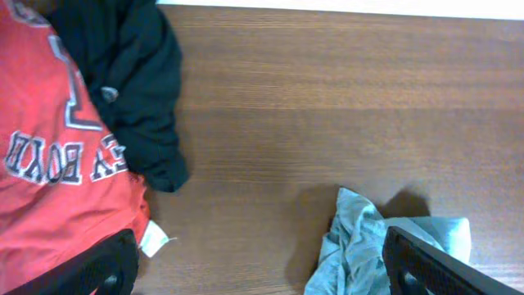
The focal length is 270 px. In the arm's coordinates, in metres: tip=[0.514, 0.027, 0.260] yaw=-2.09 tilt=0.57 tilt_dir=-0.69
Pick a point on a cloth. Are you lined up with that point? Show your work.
Cloth: pixel (350, 274)
Going straight down, the gripper lands at: (239, 193)
Offset right in the image ≈ 0.136 m
Offset up in the image ≈ -0.095 m
Image right, in the arm's axes = (cos(yaw), sin(yaw)) = (cos(-2.09), sin(-2.09)) = (-0.496, -0.868)
Image up, in the arm's axes = (-sin(yaw), cos(yaw)) = (0.868, -0.496)
Move = offset right * image right + offset up * image up = 0.136 * (-0.496, -0.868) + (-0.095) * (0.868, -0.496) = (-0.150, -0.071) m
Goal = tip + move = (0.514, 0.027) + (-0.150, -0.071) = (0.364, -0.044) m
Length of the move = sqrt((-0.150)^2 + (-0.071)^2) = 0.166 m
Lined up (within 0.02 m)? 0.166 >= 0.02, so no
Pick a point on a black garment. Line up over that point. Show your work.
Black garment: pixel (115, 33)
Going straight down, the gripper lands at: (239, 193)
Offset right in the image ≈ -0.151 m
Offset up in the image ≈ 0.190 m
Image right, in the arm's axes = (cos(yaw), sin(yaw)) = (cos(-2.09), sin(-2.09)) = (-0.496, -0.868)
Image up, in the arm's axes = (-sin(yaw), cos(yaw)) = (0.868, -0.496)
Move = offset right * image right + offset up * image up = -0.151 * (-0.496, -0.868) + 0.190 * (0.868, -0.496) = (0.240, 0.037) m
Goal = tip + move = (0.514, 0.027) + (0.240, 0.037) = (0.754, 0.064) m
Length of the move = sqrt(0.240^2 + 0.037^2) = 0.243 m
Lined up to begin with (within 0.02 m)? 0.243 >= 0.02, so no
